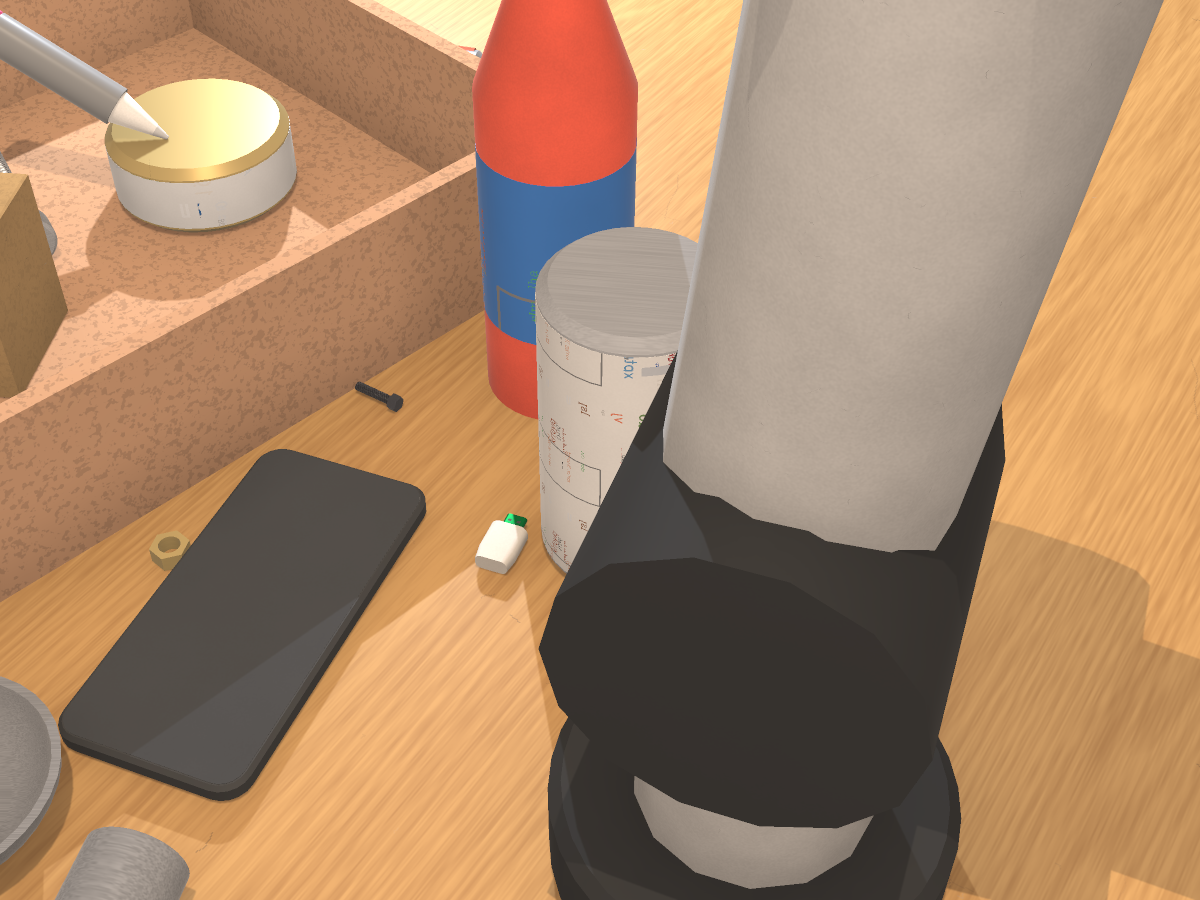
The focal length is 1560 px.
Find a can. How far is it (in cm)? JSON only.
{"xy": [204, 156], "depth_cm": 70.5}
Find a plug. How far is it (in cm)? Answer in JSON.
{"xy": [502, 544], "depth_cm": 57.8}
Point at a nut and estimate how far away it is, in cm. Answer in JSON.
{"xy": [168, 544], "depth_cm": 58.3}
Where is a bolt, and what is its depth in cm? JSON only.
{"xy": [381, 396], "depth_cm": 64.1}
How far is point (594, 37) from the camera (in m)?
0.53
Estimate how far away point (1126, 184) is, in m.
0.76
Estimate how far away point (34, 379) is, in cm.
64.8
